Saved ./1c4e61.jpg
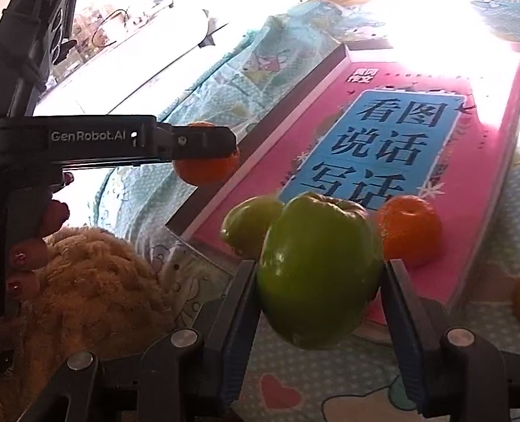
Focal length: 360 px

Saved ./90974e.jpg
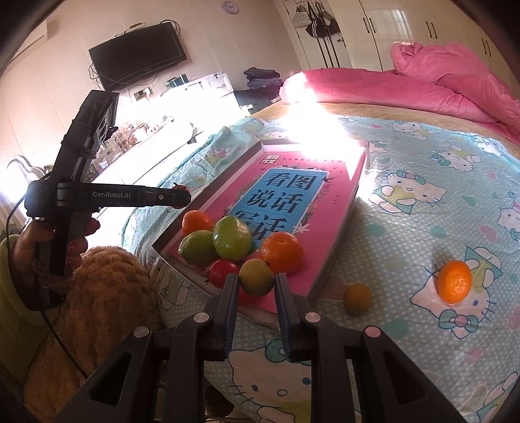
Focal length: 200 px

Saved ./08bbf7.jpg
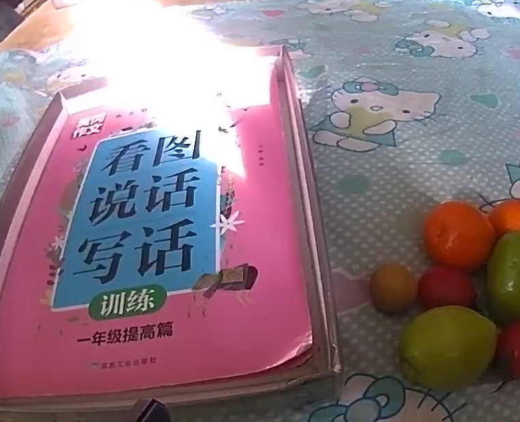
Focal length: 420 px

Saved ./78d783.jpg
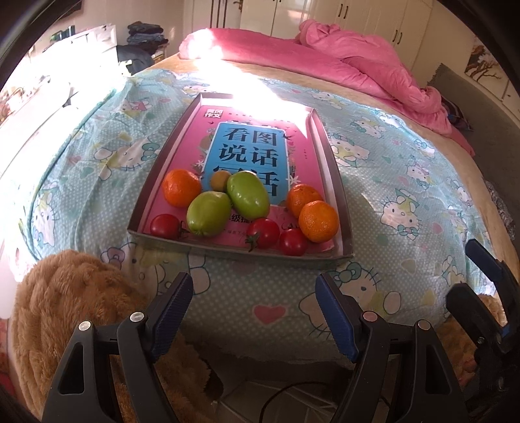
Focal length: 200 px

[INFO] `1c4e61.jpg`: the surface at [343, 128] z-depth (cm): 31.5
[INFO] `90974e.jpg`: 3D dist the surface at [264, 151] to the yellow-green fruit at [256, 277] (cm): 34.5
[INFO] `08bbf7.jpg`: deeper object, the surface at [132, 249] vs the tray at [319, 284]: surface at [132, 249]
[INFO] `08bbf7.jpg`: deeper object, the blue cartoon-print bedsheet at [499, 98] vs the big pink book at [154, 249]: blue cartoon-print bedsheet
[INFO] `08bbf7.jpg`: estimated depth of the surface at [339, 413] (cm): 18.3
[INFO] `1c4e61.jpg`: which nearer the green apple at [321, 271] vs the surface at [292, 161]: green apple at [321, 271]
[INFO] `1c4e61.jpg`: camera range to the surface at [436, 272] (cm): 18.2
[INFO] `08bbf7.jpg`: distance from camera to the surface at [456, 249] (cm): 21.2
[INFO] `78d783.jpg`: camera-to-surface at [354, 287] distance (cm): 19.5
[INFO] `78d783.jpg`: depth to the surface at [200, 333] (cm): 17.0
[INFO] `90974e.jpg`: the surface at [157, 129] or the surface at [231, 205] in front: surface at [231, 205]
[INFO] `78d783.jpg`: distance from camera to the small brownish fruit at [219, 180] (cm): 21.1
